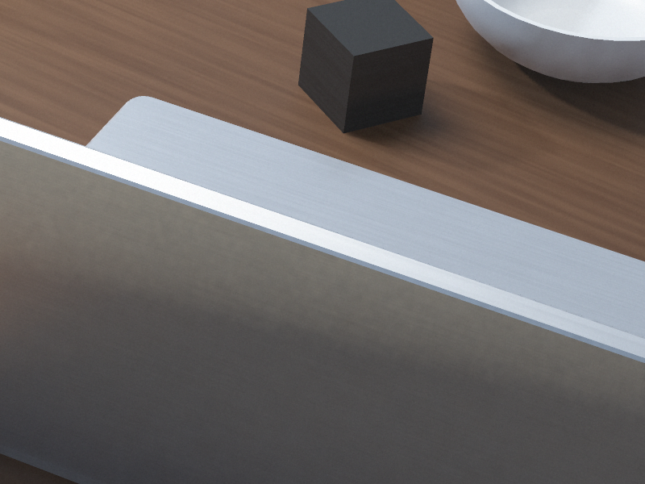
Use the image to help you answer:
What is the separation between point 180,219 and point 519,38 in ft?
1.449

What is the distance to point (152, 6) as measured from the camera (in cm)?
117.7

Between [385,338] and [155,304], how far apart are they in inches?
3.41

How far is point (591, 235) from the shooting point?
1.063 meters

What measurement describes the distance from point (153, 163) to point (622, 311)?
22.0 centimetres

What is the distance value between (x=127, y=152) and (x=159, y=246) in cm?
33.3

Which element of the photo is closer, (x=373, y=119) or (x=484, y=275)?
(x=484, y=275)

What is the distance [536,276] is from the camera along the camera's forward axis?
3.330ft

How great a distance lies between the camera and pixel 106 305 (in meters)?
0.773

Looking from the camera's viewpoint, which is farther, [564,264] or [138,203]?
[564,264]

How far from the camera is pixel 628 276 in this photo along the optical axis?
1.022 meters

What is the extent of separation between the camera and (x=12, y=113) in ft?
3.579

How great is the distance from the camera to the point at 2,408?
0.875 meters

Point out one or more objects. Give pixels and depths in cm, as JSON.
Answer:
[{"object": "cube", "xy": [364, 62], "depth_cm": 108.6}]

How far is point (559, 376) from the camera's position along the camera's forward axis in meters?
0.689

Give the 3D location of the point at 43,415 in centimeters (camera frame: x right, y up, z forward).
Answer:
(-10.3, -6.4, 86.5)

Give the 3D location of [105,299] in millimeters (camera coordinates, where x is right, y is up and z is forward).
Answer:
(-71, -19, 770)

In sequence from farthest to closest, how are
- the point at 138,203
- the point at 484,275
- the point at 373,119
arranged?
the point at 373,119 → the point at 484,275 → the point at 138,203
